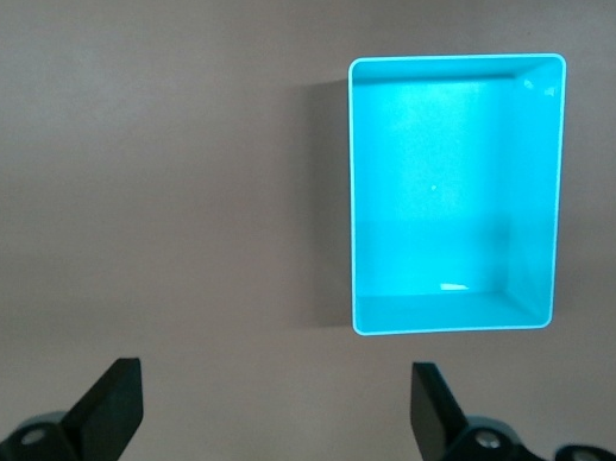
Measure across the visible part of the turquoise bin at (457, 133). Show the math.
Actual size ≈ 25.0 cm
Opposite edges: (351, 196), (559, 192)
Size in the image = sqrt((559 - 351)^2 + (196 - 192)^2) = 208 px
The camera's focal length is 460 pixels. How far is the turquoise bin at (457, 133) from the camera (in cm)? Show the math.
Depth = focal length * actual size / size in the image = 460 * 25.0 / 208 = 55.3 cm
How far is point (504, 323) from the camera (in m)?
0.552
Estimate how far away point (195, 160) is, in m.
0.613
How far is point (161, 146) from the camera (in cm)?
61.0
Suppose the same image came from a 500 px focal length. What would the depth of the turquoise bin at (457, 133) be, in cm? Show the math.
Depth = focal length * actual size / size in the image = 500 * 25.0 / 208 = 60.1 cm
